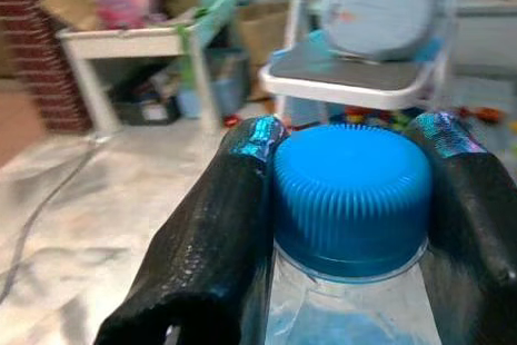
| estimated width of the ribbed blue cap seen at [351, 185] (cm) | 2.5 |
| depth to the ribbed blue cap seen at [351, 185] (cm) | 7.0 |
